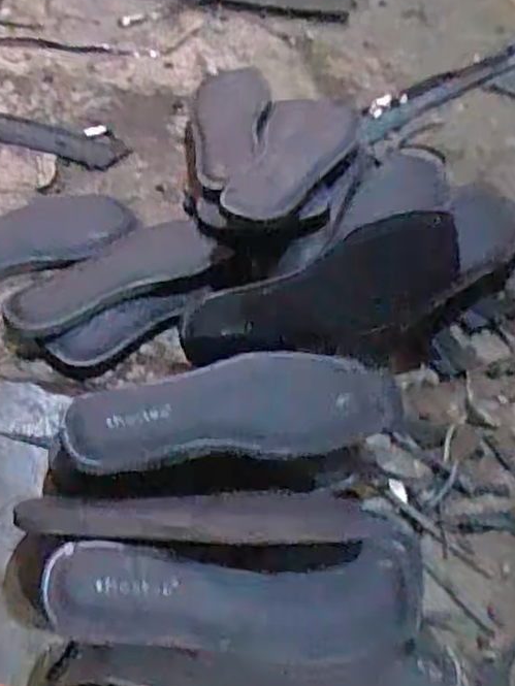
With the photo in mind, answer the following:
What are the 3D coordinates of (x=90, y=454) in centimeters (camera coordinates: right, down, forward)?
(-12.3, 8.1, 50.5)

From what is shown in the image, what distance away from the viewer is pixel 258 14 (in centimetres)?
105.7

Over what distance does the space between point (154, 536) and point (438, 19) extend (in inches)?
35.25

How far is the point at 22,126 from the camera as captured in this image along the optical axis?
82.0 centimetres

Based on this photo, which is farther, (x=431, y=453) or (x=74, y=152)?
(x=74, y=152)

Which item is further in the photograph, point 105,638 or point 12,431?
point 12,431

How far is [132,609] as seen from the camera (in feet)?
1.427

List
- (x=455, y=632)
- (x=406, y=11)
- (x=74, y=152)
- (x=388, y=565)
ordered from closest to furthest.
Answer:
(x=388, y=565) → (x=455, y=632) → (x=74, y=152) → (x=406, y=11)

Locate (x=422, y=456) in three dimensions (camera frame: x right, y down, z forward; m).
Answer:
(0.138, 0.099, 0.647)

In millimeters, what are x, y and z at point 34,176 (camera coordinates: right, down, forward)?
(-253, -187, 775)

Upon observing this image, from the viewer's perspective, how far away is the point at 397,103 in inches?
37.76

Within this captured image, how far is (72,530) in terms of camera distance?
0.465 meters

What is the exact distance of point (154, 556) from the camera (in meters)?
0.461

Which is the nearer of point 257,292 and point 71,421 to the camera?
point 71,421

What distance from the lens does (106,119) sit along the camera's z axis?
0.865m

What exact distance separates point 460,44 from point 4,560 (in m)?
0.905

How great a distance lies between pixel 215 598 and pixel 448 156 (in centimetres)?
65.0

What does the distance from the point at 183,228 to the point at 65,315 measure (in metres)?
0.176

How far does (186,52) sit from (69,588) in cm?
77.2

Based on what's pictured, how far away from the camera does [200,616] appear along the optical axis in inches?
17.37

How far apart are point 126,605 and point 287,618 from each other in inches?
4.00

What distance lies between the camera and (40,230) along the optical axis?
711 millimetres

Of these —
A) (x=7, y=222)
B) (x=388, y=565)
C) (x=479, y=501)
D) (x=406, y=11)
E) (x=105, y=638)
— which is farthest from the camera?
(x=406, y=11)
